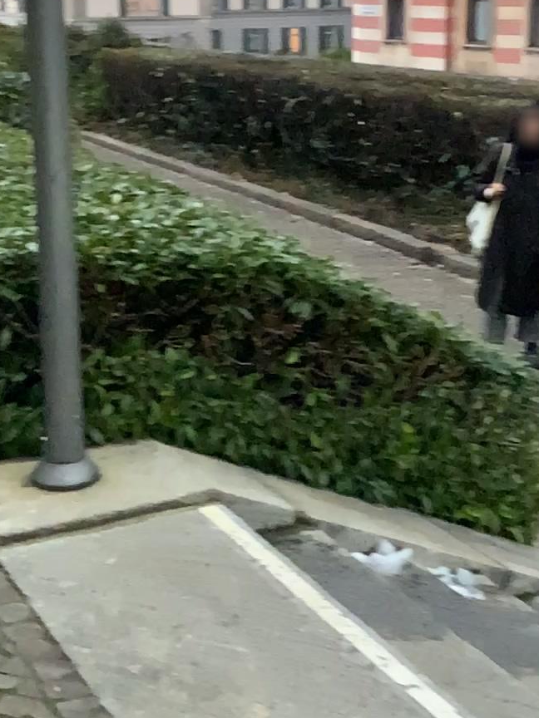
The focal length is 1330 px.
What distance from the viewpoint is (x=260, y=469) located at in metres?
4.61

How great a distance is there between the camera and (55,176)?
387cm

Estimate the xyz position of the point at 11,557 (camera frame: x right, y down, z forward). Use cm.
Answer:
(-71, 54, 370)

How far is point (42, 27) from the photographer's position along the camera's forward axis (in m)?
3.70

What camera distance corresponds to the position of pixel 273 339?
15.8 ft

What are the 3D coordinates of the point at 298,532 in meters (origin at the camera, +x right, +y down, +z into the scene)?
(0.09, 0.54, 4.16)

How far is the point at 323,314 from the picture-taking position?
190 inches

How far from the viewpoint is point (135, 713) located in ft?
9.62

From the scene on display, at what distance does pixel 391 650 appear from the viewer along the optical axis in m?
3.29

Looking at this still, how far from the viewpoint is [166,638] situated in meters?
3.26

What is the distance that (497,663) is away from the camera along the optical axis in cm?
351
